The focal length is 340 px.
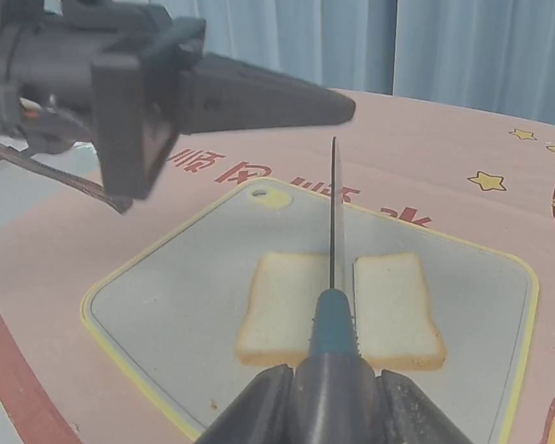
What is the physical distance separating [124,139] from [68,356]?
0.538ft

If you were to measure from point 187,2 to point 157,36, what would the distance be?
60.37 inches

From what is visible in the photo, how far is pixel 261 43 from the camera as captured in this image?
1221 millimetres

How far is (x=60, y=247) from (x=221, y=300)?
0.17 metres

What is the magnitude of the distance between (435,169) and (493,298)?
17.1 centimetres

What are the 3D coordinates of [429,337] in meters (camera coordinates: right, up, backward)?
(0.075, -0.060, -0.154)

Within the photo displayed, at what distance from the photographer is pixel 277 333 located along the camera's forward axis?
17.1cm

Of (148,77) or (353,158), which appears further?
(353,158)

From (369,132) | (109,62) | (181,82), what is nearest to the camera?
(109,62)

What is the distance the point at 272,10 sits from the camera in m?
1.08

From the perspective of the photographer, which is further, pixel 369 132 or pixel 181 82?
pixel 369 132

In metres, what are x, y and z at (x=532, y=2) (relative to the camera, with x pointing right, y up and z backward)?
(0.652, 0.585, -0.613)

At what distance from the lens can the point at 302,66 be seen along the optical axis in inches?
44.85

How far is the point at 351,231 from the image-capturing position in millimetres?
247

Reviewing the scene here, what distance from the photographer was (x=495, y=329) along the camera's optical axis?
0.16m

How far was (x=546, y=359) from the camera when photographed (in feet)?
0.46

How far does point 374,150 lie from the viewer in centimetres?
35.7

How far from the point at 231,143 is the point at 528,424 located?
0.39 meters

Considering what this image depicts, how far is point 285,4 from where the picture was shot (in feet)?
3.42

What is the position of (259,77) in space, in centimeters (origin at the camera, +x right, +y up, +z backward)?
(-0.9, 5.8, -12.9)

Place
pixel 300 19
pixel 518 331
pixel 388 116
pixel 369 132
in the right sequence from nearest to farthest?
pixel 518 331 → pixel 369 132 → pixel 388 116 → pixel 300 19

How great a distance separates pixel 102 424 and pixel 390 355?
15.1 centimetres

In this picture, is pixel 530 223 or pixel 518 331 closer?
pixel 518 331
